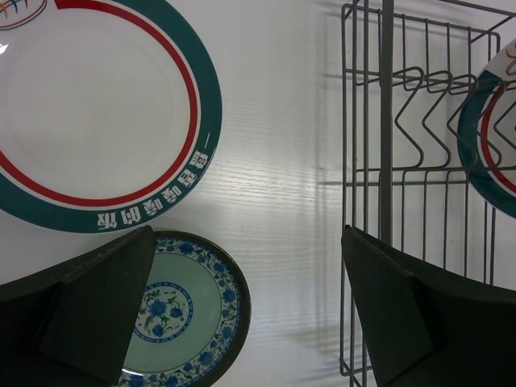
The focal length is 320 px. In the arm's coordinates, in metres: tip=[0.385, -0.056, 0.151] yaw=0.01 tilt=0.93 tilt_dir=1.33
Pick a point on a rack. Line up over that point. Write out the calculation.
Rack: pixel (411, 66)
Going straight down, the gripper lands at: (203, 217)
Error right in the image ≈ 0.228 m
Error up in the image ≈ 0.163 m
Image right, in the arm's axes = (cos(yaw), sin(yaw)) = (cos(0.01), sin(0.01)) = (1.000, 0.010)
Image up, in the arm's axes = (-sin(yaw), cos(yaw)) = (-0.010, 1.000)
Move = error right × image right + error up × image up = 0.228 × (1.000, 0.010) + 0.163 × (-0.010, 1.000) = (0.226, 0.165) m
New position = tip + move = (0.385, -0.056) + (0.226, 0.165) = (0.611, 0.109) m
Length of the move = √(0.226² + 0.165²) = 0.280 m
Lined up already (within 0.02 m)? 0.280 ≥ 0.02, so no
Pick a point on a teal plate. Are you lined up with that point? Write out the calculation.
Teal plate: pixel (194, 314)
Going straight down, the gripper lands at: (203, 217)
Error right in the image ≈ -0.008 m
Error up in the image ≈ -0.087 m
Image right, in the arm's axes = (cos(yaw), sin(yaw)) = (cos(0.01), sin(0.01)) = (1.000, 0.010)
Image up, in the arm's axes = (-sin(yaw), cos(yaw)) = (-0.010, 1.000)
Move = error right × image right + error up × image up = -0.008 × (1.000, 0.010) + (-0.087) × (-0.010, 1.000) = (-0.007, -0.087) m
New position = tip + move = (0.385, -0.056) + (-0.007, -0.087) = (0.378, -0.143) m
Length of the move = √((-0.007)² + (-0.087)²) = 0.087 m
Lined up (within 0.02 m)? 0.087 ≥ 0.02, so no
